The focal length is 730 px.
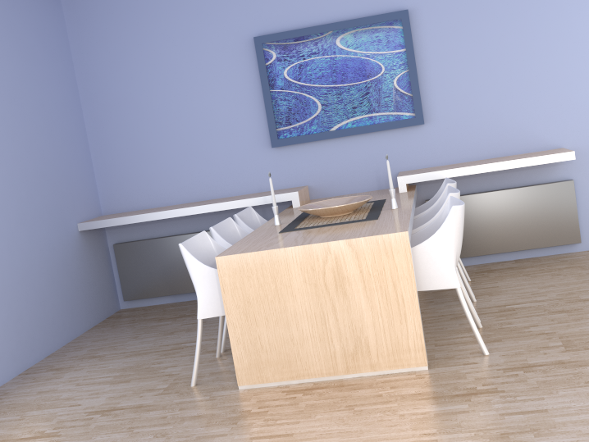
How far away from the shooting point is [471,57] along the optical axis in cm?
564

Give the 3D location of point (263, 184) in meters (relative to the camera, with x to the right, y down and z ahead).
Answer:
(-0.25, -0.31, 6.09)

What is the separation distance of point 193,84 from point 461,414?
3.91 m

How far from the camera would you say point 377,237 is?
362 centimetres

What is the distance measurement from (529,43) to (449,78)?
66 cm

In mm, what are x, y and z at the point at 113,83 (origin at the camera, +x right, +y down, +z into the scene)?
(-1522, -1163, 6199)

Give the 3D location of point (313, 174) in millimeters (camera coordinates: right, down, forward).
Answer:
(161, -386, 6001)

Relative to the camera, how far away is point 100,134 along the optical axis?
629 centimetres

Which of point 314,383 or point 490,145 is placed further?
point 490,145

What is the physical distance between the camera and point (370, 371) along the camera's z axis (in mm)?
3731

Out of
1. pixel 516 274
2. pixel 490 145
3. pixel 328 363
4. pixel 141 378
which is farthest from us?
pixel 490 145

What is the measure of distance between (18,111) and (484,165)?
11.2ft

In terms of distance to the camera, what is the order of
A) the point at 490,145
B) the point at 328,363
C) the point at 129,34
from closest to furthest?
the point at 328,363 → the point at 490,145 → the point at 129,34

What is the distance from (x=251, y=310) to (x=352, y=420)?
858 millimetres

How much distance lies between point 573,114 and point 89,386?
401cm

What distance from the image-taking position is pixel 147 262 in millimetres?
6296

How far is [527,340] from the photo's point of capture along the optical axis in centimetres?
384

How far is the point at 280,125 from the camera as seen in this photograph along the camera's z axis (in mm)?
5924

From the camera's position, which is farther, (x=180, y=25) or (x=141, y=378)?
(x=180, y=25)

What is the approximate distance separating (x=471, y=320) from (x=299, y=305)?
90 cm

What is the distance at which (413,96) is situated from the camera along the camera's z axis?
5.69 m

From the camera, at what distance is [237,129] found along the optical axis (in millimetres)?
6064

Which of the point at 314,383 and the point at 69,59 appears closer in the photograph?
the point at 314,383
